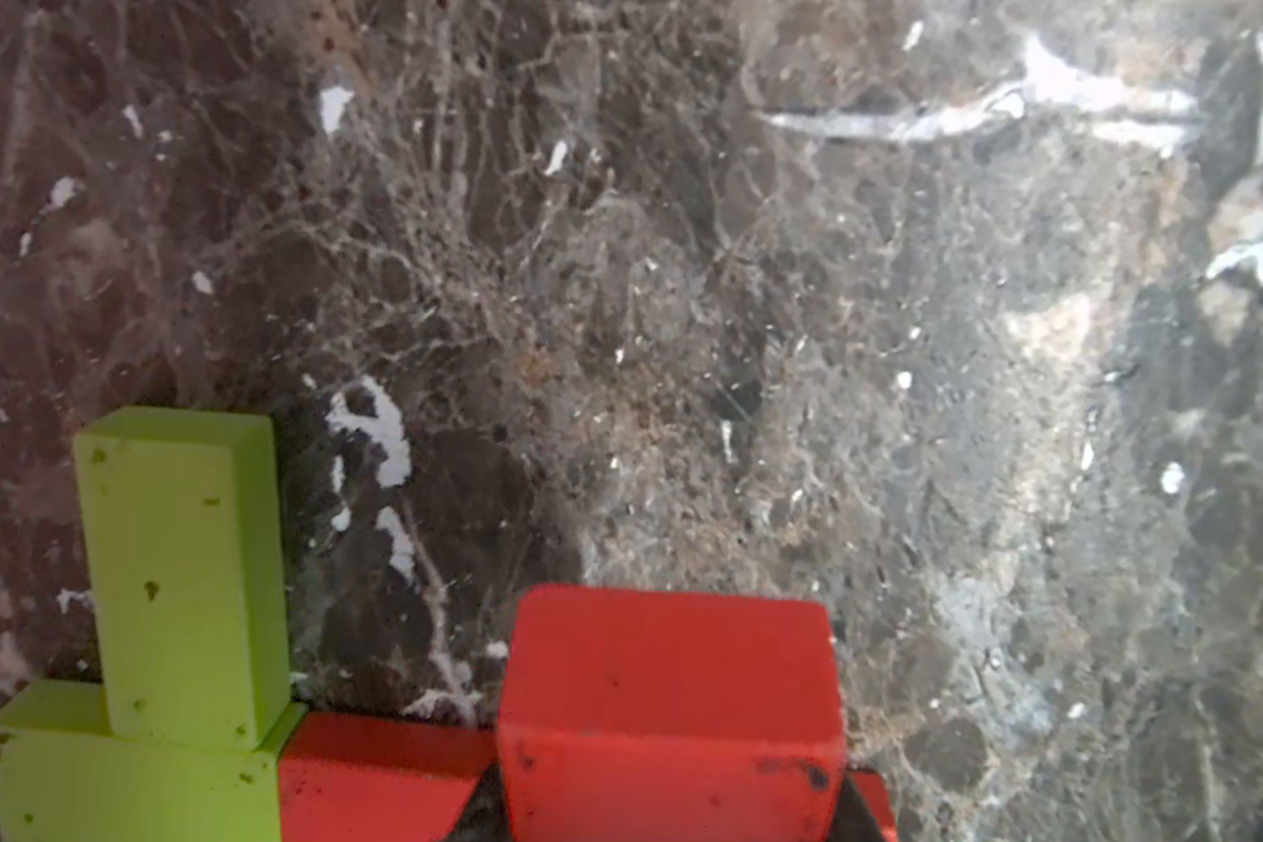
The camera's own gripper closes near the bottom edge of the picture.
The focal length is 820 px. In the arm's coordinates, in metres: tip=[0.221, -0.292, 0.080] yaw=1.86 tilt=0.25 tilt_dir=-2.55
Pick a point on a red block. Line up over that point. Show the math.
Red block: at (656, 664)
Going straight down, the gripper lands at: (662, 797)
Offset right in the picture ~ 0.000 m
Offset up in the picture ~ 0.026 m
Picture right, in the arm's axes = (cos(yaw), sin(yaw)) = (cos(1.86), sin(1.86)) = (-0.285, 0.958)
Picture up, in the arm's axes = (-sin(yaw), cos(yaw)) = (-0.958, -0.285)
Move = offset right * picture right + offset up * picture up = 0.000 * (-0.285, 0.958) + 0.026 * (-0.958, -0.285) = (-0.025, -0.007) m
Goal = tip + move = (0.221, -0.292) + (-0.025, -0.007) = (0.196, -0.299) m
Length of the move = sqrt((-0.025)**2 + (-0.007)**2) = 0.026 m
Lined up already (within 0.02 m)? 0.026 >= 0.02, so no
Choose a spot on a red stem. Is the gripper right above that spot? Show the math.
Red stem: at (373, 803)
Going straight down, the gripper lands at: (662, 797)
Offset right in the picture ~ -0.062 m
Offset up in the picture ~ -0.049 m
Picture right, in the arm's axes = (cos(yaw), sin(yaw)) = (cos(1.86), sin(1.86)) = (-0.285, 0.958)
Picture up, in the arm's axes = (-sin(yaw), cos(yaw)) = (-0.958, -0.285)
Move = offset right * picture right + offset up * picture up = -0.062 * (-0.285, 0.958) + (-0.049) * (-0.958, -0.285) = (0.065, -0.045) m
Goal = tip + move = (0.221, -0.292) + (0.065, -0.045) = (0.286, -0.337) m
Length of the move = sqrt(0.065**2 + (-0.045)**2) = 0.079 m
Lined up (within 0.02 m)? 0.079 >= 0.02, so no
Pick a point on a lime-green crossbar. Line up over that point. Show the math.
Lime-green crossbar: at (187, 564)
Going straight down, the gripper lands at: (662, 797)
Offset right in the picture ~ -0.092 m
Offset up in the picture ~ -0.001 m
Picture right, in the arm's axes = (cos(yaw), sin(yaw)) = (cos(1.86), sin(1.86)) = (-0.285, 0.958)
Picture up, in the arm's axes = (-sin(yaw), cos(yaw)) = (-0.958, -0.285)
Move = offset right * picture right + offset up * picture up = -0.092 * (-0.285, 0.958) + (-0.001) * (-0.958, -0.285) = (0.027, -0.088) m
Goal = tip + move = (0.221, -0.292) + (0.027, -0.088) = (0.248, -0.380) m
Length of the move = sqrt(0.027**2 + (-0.088)**2) = 0.092 m
Lined up already (within 0.02 m)? 0.092 >= 0.02, so no
